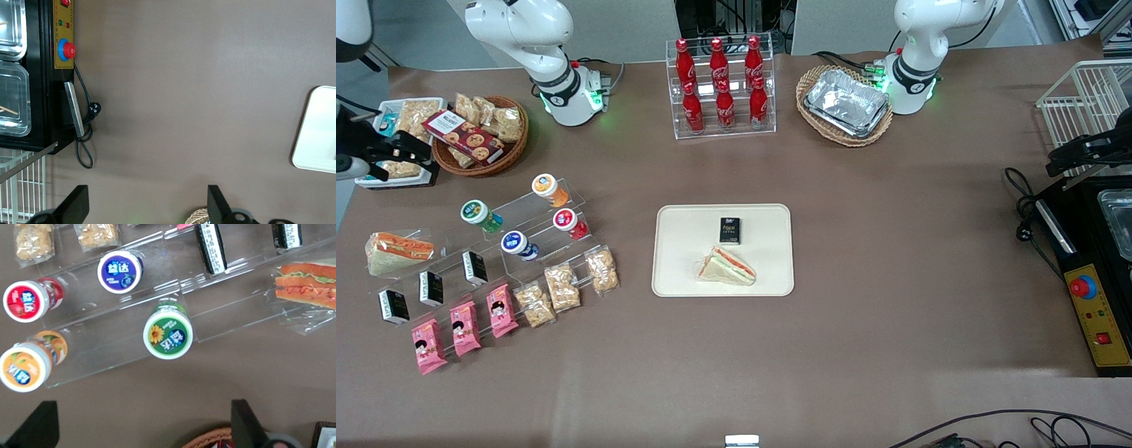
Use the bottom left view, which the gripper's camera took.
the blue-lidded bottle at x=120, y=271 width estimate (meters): 0.06
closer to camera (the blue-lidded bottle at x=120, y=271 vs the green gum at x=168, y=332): green gum
